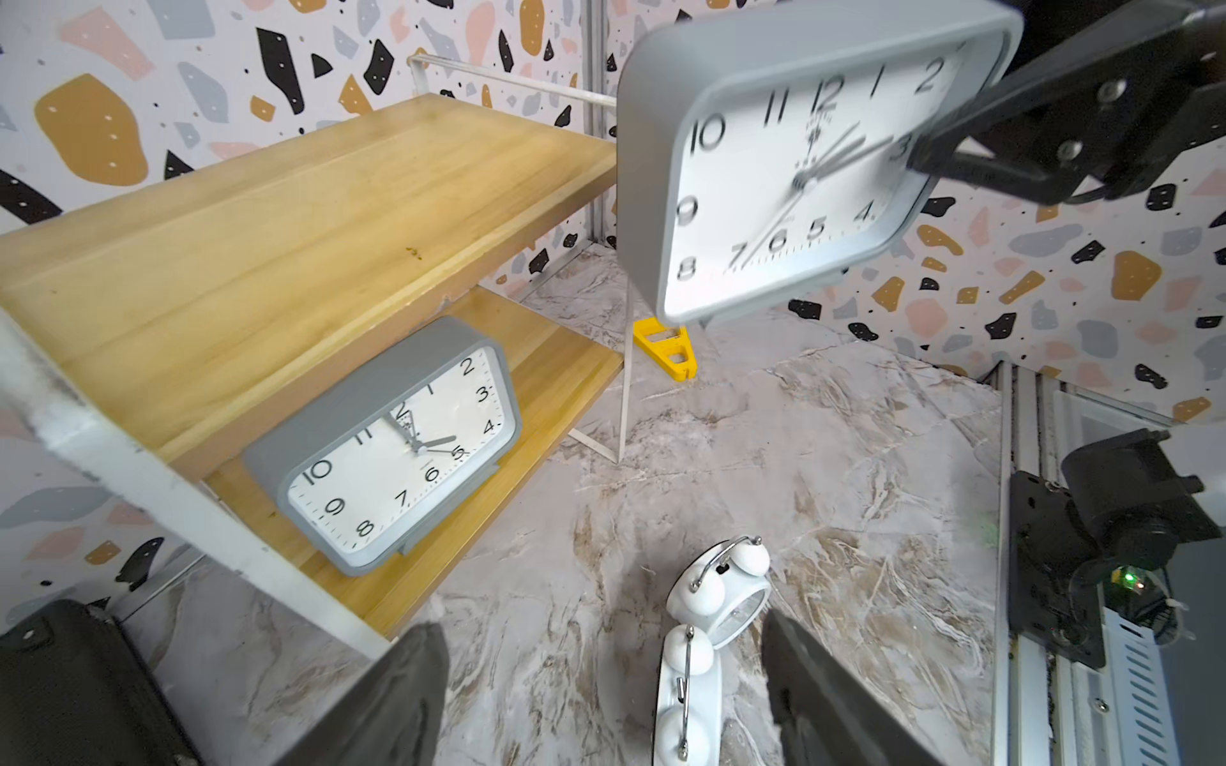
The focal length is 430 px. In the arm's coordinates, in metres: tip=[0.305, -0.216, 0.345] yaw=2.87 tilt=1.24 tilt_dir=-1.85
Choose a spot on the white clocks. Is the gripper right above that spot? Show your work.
White clocks: pixel (723, 591)
Where the gripper would land: below the picture
Error right in the picture ≈ 0.095 m
Error up in the picture ≈ 0.104 m
Picture right, in the arm's axes = (cos(yaw), sin(yaw)) = (cos(2.87), sin(2.87)) = (-0.963, 0.268)
Picture up, in the arm's axes = (-sin(yaw), cos(yaw)) = (-0.268, -0.963)
Move = error right × picture right + error up × picture up = 0.095 × (-0.963, 0.268) + 0.104 × (-0.268, -0.963) = (-0.119, -0.075) m
Goal = tip + move = (0.305, -0.216) + (-0.119, -0.075) = (0.186, -0.291) m
Distance to move = √((-0.119)² + (-0.075)²) = 0.141 m
Lined up (within 0.02 m)? 0.141 ≥ 0.02, so no
